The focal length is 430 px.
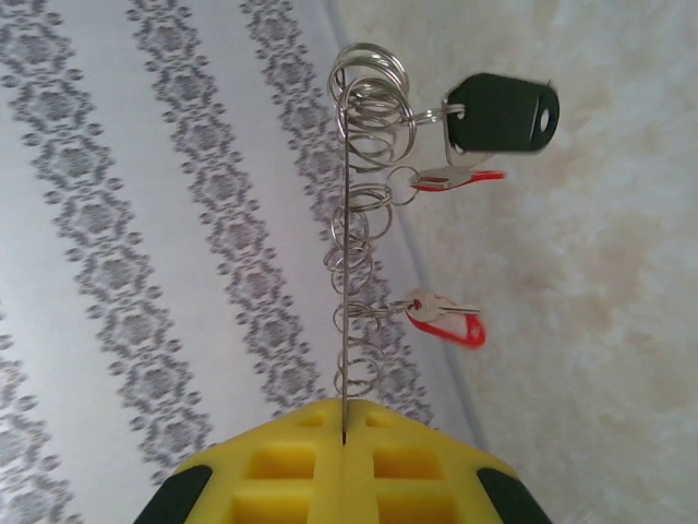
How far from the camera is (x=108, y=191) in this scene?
17.54 inches

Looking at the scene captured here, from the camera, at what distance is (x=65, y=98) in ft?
1.432

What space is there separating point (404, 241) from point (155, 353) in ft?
1.077

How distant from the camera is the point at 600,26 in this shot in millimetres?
296

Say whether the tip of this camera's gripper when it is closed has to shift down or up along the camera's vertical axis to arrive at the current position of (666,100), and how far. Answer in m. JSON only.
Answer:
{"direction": "up", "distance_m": 0.142}

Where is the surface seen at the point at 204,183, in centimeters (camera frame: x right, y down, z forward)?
(-15.6, -9.3, 48.8)

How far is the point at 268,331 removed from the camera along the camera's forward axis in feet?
1.643

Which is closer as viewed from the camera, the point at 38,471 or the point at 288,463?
the point at 288,463

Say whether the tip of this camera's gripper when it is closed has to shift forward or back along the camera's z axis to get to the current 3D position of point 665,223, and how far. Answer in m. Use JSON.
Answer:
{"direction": "forward", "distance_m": 0.207}

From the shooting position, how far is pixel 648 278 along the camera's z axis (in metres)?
0.323

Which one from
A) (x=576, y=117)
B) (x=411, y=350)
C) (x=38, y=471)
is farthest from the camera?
(x=411, y=350)

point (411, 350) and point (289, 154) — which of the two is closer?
point (289, 154)

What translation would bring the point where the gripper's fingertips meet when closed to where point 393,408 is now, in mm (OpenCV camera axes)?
(66, 151, 461)

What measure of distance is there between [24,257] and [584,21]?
51.8cm

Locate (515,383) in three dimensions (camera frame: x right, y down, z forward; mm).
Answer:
(195, 133, 480)

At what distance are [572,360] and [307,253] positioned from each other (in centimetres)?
30.9

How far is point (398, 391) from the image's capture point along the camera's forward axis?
0.561m

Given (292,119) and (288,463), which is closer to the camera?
(288,463)

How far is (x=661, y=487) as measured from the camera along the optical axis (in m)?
0.369

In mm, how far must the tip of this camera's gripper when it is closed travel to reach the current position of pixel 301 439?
23

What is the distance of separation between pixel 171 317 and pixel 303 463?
0.424m

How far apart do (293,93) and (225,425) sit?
40.7 centimetres

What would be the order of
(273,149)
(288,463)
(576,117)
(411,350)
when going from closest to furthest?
(288,463)
(576,117)
(273,149)
(411,350)

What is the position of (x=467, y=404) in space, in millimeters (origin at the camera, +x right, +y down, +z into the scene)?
(167, 185, 569)

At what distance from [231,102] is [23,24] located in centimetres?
21.1

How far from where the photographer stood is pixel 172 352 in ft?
1.495

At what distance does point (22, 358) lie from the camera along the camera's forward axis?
0.399 meters
